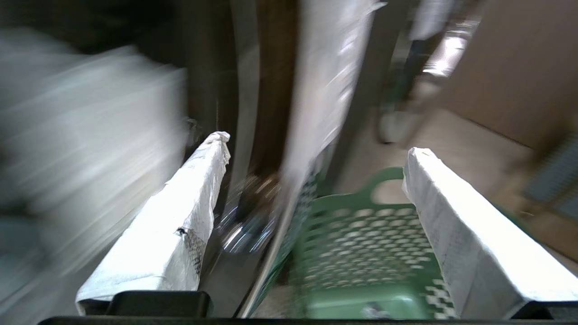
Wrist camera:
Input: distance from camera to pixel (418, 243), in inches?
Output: 21.4 in.
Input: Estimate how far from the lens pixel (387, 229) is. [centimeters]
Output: Close to 51.0 cm.
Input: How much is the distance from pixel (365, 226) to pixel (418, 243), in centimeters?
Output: They're about 12.9 cm apart.
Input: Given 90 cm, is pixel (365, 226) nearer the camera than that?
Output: Yes.
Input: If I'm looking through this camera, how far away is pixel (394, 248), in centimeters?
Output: I'd say 54.8 cm.
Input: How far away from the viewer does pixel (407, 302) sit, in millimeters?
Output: Maybe 650 mm.
